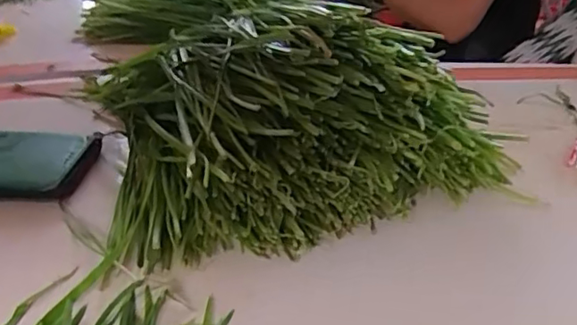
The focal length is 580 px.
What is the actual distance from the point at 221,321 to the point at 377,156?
139mm

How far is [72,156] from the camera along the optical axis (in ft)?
1.436

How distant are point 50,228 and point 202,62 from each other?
150mm

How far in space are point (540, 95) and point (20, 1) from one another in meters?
0.697

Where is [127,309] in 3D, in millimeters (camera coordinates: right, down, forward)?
(-88, 81, 324)

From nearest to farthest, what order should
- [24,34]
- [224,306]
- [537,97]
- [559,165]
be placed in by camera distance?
[224,306] → [559,165] → [537,97] → [24,34]

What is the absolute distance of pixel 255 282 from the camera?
341mm

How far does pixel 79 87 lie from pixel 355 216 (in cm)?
33.6

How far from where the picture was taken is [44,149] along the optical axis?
45.0 centimetres

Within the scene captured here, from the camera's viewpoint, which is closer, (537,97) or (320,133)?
(320,133)

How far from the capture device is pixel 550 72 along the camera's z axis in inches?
24.49

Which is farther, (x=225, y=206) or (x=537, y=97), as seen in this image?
(x=537, y=97)

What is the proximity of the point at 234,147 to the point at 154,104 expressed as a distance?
0.384 feet

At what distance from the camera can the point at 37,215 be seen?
0.401m

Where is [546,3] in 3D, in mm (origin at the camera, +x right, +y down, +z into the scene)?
(547, -338, 1192)

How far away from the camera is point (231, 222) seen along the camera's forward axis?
353 mm

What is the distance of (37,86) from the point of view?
0.576 metres

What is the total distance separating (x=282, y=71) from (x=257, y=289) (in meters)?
0.131

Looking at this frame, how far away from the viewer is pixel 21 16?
2.597 feet

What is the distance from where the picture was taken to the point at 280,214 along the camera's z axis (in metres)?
0.352

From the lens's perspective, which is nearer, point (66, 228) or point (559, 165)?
point (66, 228)

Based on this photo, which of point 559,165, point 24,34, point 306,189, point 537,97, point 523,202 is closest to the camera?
point 306,189

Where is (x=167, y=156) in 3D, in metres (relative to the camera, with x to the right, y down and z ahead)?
(-0.081, -0.004, 0.391)
